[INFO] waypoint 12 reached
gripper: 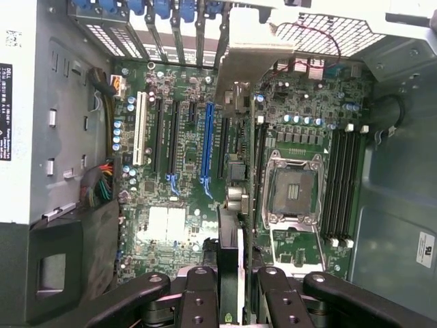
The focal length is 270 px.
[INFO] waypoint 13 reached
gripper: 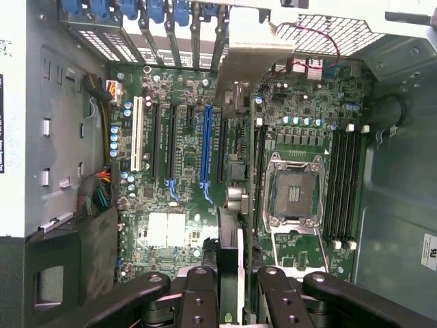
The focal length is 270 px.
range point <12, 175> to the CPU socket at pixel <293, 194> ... 0.287 metres
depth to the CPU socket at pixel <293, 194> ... 0.341 metres
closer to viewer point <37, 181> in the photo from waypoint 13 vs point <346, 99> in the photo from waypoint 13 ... point <37, 181> in the photo from waypoint 13
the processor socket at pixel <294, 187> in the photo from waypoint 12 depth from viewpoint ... 0.346 metres
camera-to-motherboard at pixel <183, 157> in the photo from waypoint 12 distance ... 0.334 metres
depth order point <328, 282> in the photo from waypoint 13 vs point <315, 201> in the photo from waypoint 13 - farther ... point <315, 201> in the photo from waypoint 13
